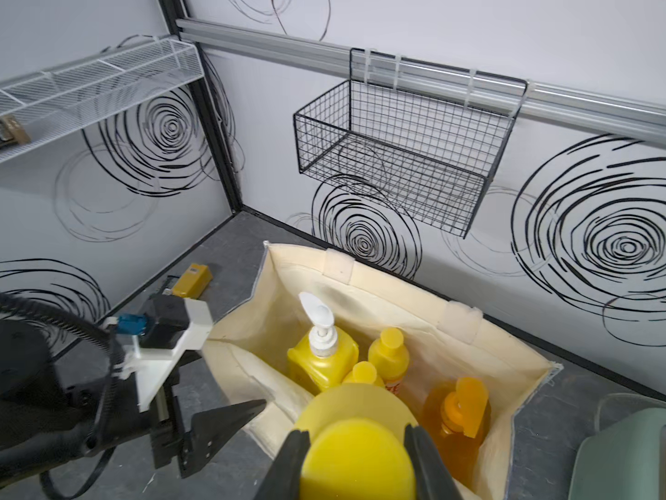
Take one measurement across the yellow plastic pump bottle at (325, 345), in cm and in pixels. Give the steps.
Physical size ≈ 7.5 cm
Edges: (300, 341), (358, 352)
Size in pixels = √((358 - 300)² + (352 - 341)²) = 59 px
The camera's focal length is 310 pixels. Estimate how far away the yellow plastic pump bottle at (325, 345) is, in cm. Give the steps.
Depth = focal length × physical size / size in pixels = 310 × 7.5 / 59 = 39.4 cm
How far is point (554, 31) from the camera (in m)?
0.368
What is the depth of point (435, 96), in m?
0.449
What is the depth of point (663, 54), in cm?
33.4
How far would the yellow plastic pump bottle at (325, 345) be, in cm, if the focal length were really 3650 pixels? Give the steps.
Depth = focal length × physical size / size in pixels = 3650 × 7.5 / 59 = 464.0 cm
